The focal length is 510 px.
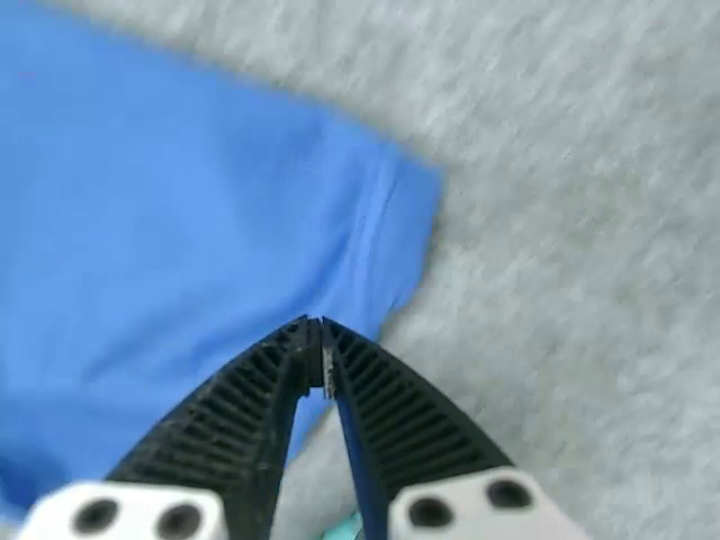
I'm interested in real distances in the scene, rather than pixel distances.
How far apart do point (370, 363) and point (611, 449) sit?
0.18 meters

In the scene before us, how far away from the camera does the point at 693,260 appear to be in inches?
8.13

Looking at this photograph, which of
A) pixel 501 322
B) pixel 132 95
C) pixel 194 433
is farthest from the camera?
pixel 501 322

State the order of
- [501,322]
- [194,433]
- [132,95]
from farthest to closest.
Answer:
[501,322] → [132,95] → [194,433]

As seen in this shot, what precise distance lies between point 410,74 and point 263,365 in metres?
0.12

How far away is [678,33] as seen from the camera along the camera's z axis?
0.18 meters

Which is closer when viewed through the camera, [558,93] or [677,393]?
[558,93]

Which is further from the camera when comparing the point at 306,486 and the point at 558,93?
the point at 306,486

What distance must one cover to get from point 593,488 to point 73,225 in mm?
252

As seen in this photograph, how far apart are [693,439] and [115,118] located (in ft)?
0.91

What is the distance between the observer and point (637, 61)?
7.06 inches

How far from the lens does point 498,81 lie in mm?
178

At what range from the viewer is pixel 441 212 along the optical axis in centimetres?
19.2

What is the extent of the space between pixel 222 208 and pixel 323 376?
89 millimetres

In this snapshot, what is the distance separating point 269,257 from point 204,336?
0.140 ft

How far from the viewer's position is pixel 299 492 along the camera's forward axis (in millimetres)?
230

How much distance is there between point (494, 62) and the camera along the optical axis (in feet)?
0.58

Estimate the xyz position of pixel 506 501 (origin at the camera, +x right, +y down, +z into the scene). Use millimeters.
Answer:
(24, 36, 79)

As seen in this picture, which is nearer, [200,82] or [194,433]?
[194,433]

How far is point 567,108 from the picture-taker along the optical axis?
0.599ft

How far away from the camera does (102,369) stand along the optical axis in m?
0.20

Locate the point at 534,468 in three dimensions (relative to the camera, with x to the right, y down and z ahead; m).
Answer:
(0.083, 0.094, 0.236)

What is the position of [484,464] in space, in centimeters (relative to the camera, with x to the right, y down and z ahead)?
(2.1, 3.3, 8.4)
